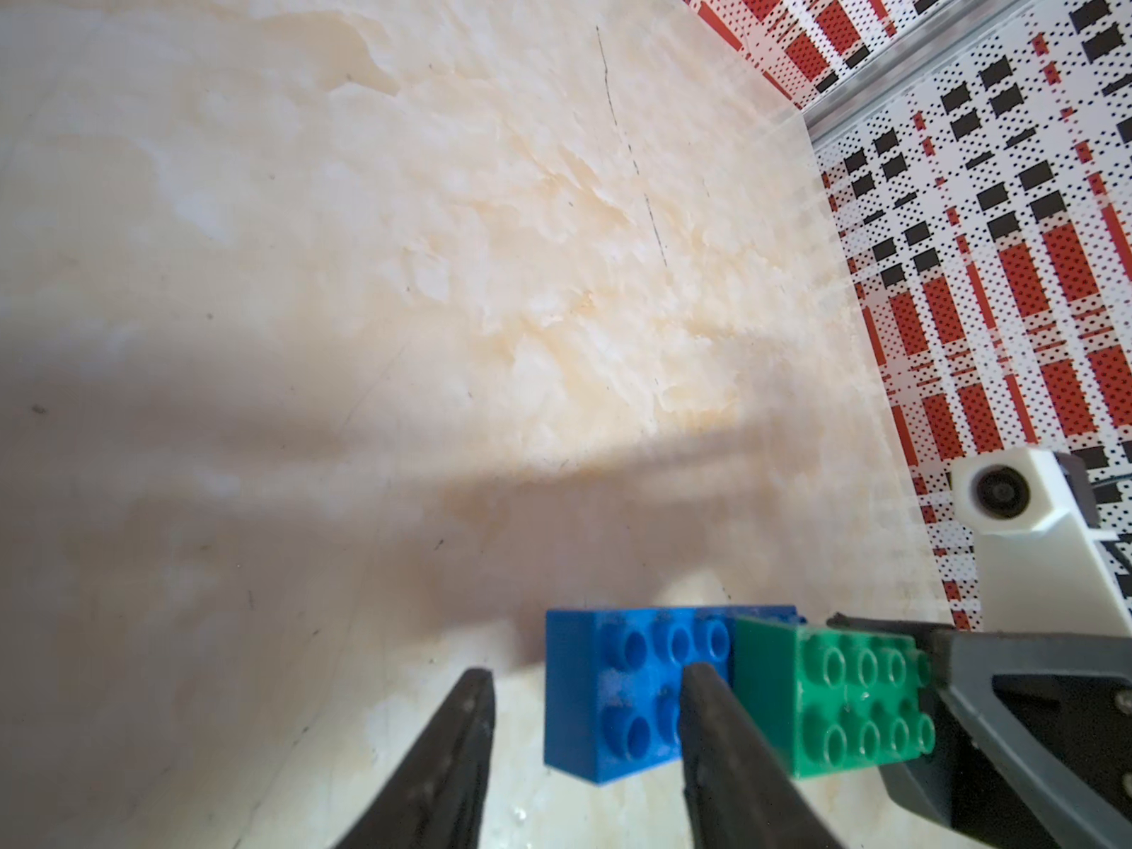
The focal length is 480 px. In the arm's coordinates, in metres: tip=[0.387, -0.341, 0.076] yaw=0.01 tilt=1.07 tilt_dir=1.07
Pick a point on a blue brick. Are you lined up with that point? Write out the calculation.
Blue brick: pixel (605, 684)
Going straight down, the gripper lands at: (442, 672)
Error right in the image ≈ 0.008 m
Error up in the image ≈ 0.000 m
Image right, in the arm's axes = (cos(yaw), sin(yaw)) = (cos(0.01), sin(0.01)) = (1.000, 0.010)
Image up, in the arm's axes = (-sin(yaw), cos(yaw)) = (-0.010, 1.000)
Move = error right × image right + error up × image up = 0.008 × (1.000, 0.010) + 0.000 × (-0.010, 1.000) = (0.008, 0.000) m
New position = tip + move = (0.387, -0.341) + (0.008, 0.000) = (0.395, -0.341) m
Length of the move = √(0.008² + 0.000²) = 0.008 m
Lined up (within 0.02 m)? 0.008 < 0.02, so yes
